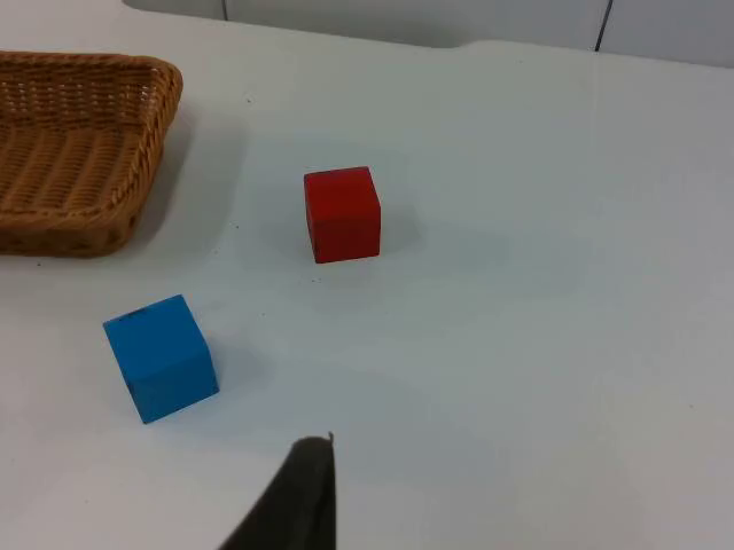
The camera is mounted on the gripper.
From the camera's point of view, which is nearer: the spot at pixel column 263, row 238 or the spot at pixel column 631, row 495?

The spot at pixel column 631, row 495.

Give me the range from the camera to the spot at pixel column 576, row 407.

445 mm.

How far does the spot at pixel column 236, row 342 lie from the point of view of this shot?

475 mm.

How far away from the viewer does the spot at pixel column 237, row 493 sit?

406 mm.

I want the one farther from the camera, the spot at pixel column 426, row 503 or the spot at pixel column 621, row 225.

The spot at pixel column 621, row 225.

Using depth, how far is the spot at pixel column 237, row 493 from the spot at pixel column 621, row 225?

354 mm.

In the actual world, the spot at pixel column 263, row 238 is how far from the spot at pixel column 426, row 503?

241 mm.

